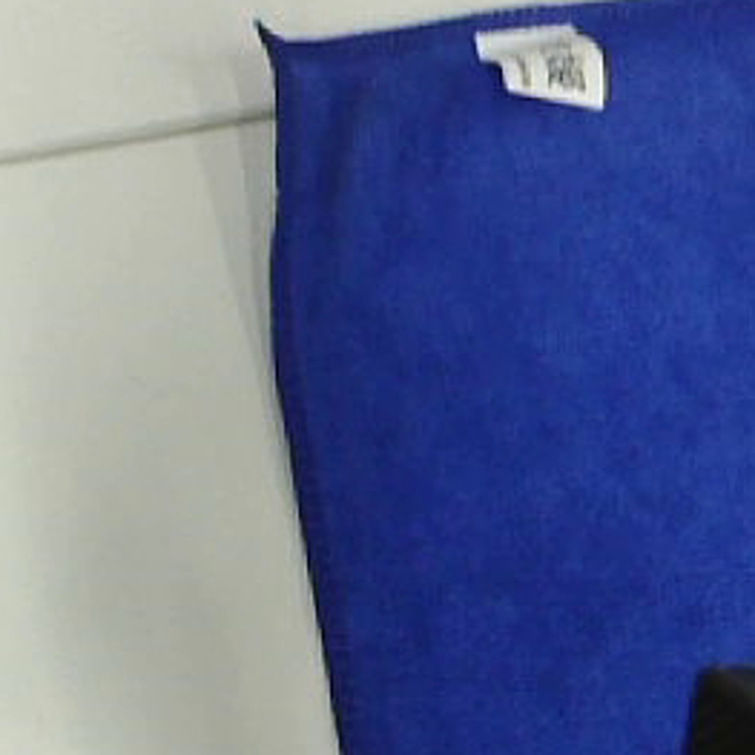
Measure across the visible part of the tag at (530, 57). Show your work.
Physical span ≈ 3.2 cm
Endpoints: (479, 48), (603, 71)
Span in pixels = √((603 − 479)² + (71 − 48)²) = 126 px
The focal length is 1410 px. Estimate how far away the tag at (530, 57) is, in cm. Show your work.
Depth = focal length × physical span / span in pixels = 1410 × 3.2 / 126 = 35.8 cm
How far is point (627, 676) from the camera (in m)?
0.34
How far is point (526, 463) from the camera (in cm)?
34.3
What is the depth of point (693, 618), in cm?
33.9
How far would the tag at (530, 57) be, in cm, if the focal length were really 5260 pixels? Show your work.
Depth = focal length × physical span / span in pixels = 5260 × 3.2 / 126 = 133.6 cm
